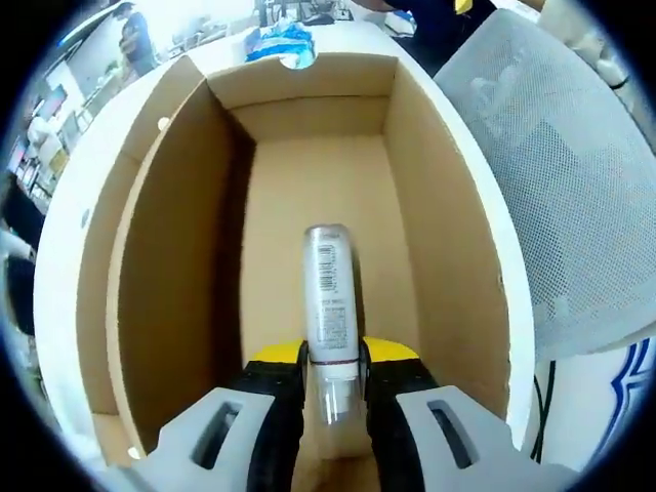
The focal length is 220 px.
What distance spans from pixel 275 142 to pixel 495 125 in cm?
29.4

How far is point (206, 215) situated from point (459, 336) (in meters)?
0.17

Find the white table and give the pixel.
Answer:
(63, 235)

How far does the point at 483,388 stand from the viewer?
0.198ft

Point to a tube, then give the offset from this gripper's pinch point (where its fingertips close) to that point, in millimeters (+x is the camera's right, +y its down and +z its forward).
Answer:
(331, 296), offset (1, -23, -14)

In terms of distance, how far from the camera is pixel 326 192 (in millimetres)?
172

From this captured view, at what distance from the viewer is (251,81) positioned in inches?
4.81

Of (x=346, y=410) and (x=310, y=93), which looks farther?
(x=310, y=93)

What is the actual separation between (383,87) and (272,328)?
0.660ft

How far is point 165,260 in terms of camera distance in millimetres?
89

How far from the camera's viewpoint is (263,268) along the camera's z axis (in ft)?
0.49

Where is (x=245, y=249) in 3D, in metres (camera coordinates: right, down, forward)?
(-0.067, 0.004, 0.153)

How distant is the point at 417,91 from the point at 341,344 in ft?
0.50

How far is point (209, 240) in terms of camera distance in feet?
0.44

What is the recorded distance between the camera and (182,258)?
0.343ft

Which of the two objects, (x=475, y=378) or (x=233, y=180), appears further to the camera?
(x=233, y=180)

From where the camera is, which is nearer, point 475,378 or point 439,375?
point 475,378

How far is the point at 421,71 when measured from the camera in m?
0.11

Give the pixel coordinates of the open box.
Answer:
[154,278]

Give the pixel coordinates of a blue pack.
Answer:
[280, 43]

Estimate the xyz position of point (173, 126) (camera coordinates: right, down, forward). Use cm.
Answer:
(-9.9, -7.2, 9.0)

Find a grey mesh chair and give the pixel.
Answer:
(574, 195)
